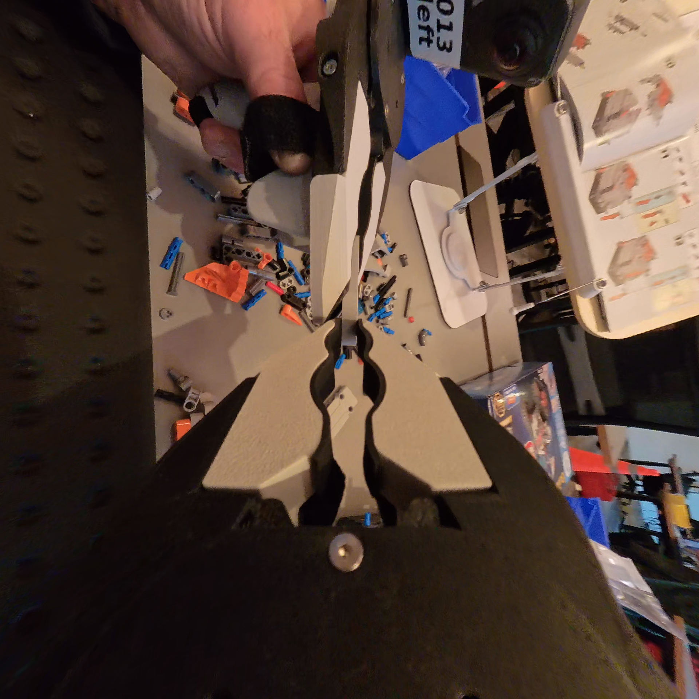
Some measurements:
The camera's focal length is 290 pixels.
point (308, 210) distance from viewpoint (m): 0.140
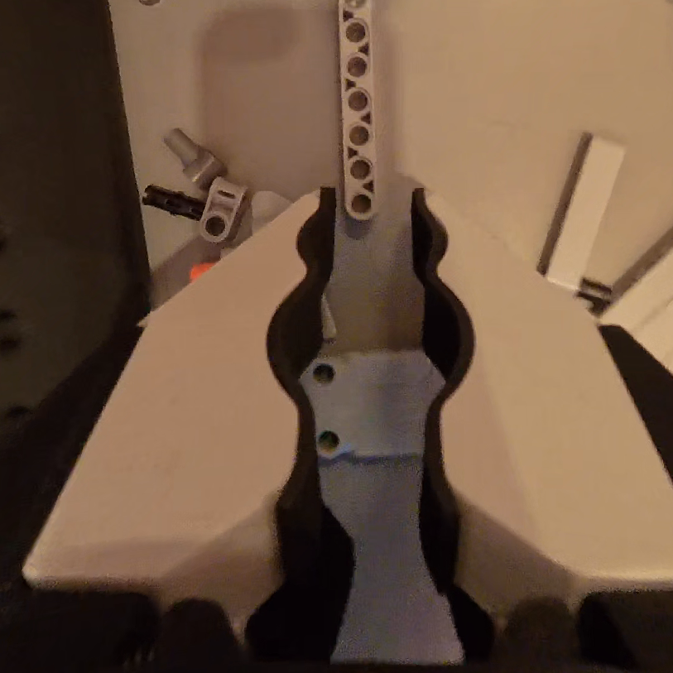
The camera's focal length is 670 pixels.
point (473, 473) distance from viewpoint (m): 0.074
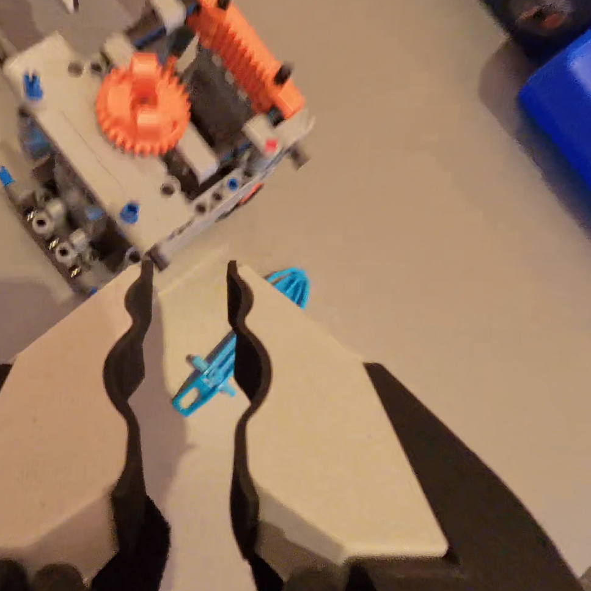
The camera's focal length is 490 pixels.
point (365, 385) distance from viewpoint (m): 0.093
